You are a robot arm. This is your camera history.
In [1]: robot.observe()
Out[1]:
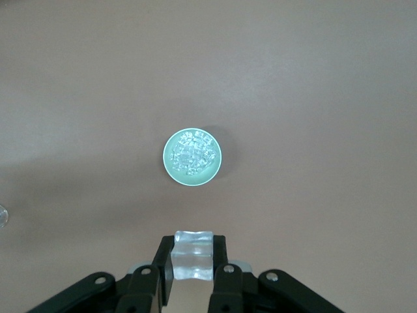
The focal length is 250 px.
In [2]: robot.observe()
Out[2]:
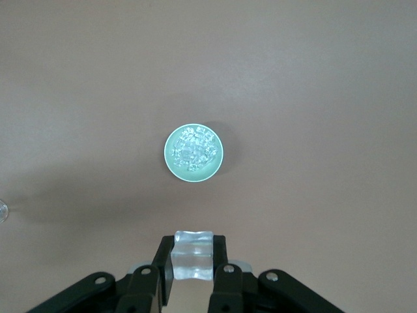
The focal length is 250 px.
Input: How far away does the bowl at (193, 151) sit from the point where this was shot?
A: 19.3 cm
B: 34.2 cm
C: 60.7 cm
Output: C: 60.7 cm
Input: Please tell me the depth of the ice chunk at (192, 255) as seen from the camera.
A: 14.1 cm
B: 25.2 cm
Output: A: 14.1 cm
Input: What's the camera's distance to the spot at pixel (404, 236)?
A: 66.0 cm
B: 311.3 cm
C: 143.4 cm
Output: A: 66.0 cm
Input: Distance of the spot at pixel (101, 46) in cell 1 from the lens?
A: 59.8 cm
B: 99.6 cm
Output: A: 59.8 cm
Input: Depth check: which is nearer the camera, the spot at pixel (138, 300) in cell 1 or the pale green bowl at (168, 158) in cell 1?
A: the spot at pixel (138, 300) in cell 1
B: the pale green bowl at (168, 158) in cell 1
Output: A: the spot at pixel (138, 300) in cell 1
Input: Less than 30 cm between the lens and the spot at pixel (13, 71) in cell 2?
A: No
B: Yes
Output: A: No
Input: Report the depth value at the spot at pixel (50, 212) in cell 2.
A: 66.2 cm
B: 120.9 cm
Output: A: 66.2 cm
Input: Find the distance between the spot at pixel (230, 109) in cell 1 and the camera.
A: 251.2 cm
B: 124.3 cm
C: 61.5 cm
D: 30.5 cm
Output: C: 61.5 cm
